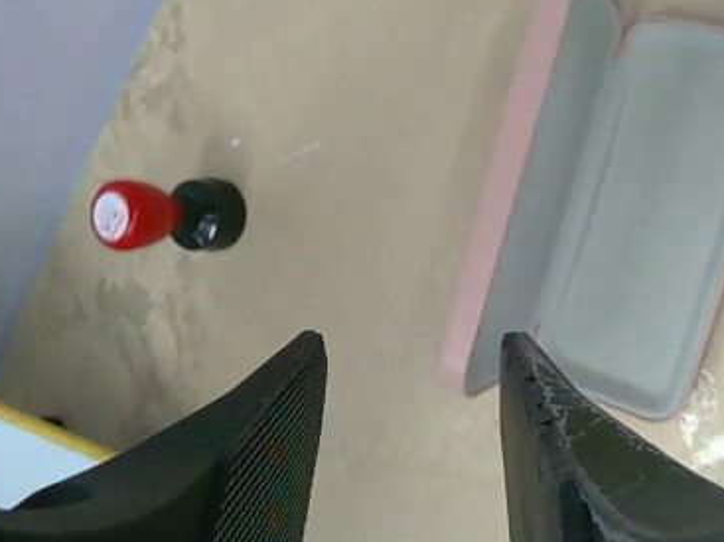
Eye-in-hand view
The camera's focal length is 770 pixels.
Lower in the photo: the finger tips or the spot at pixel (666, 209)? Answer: the finger tips
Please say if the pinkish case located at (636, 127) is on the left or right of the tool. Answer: right
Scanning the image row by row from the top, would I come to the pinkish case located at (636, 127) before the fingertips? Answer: yes
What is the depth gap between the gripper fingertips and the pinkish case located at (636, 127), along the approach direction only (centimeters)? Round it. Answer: 18
